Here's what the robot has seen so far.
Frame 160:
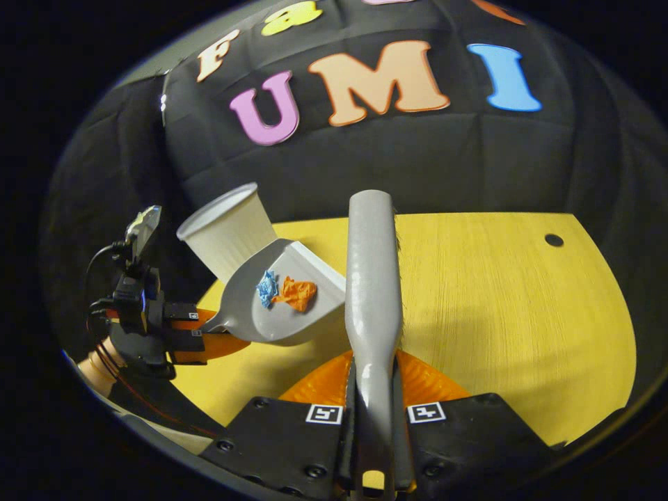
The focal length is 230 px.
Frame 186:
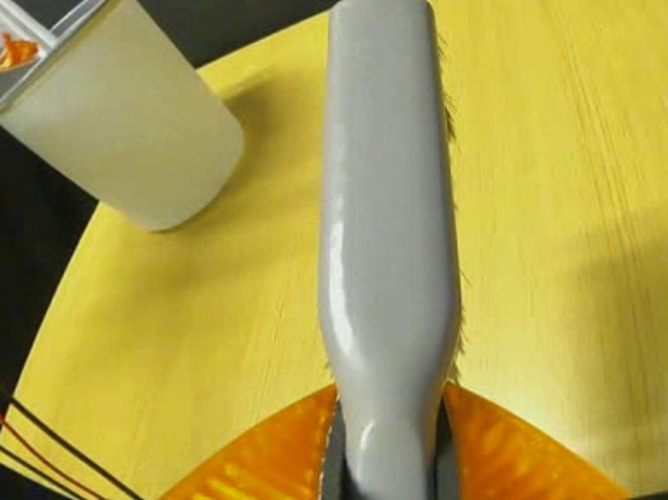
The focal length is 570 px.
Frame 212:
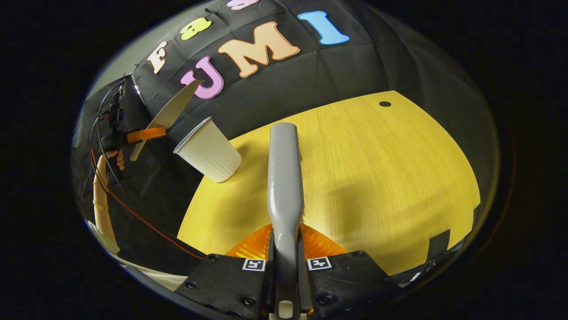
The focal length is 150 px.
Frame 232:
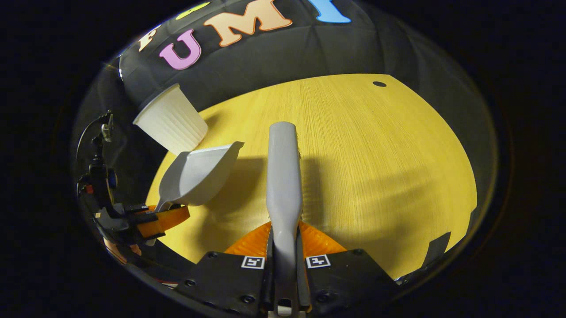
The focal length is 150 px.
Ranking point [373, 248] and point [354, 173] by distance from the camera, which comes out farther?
point [354, 173]
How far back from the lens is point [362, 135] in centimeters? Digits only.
23.6
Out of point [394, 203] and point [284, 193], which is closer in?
point [284, 193]
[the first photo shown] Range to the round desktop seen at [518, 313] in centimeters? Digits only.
25.3
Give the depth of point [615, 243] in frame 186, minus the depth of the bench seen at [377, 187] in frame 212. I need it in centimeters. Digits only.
5.1
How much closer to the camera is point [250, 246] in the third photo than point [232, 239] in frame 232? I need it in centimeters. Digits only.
10.2
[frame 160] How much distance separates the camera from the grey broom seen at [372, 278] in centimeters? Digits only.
12.3
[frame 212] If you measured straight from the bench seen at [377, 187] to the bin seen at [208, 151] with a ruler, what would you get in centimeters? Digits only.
53.0
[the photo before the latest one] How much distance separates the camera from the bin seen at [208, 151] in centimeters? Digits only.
45.6
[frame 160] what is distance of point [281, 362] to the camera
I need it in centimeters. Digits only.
33.6
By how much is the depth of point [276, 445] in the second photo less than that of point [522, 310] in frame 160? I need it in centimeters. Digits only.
13.9
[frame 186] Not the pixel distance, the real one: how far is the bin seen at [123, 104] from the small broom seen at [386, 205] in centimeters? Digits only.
42.1
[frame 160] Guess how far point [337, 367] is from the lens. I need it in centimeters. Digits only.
10.9
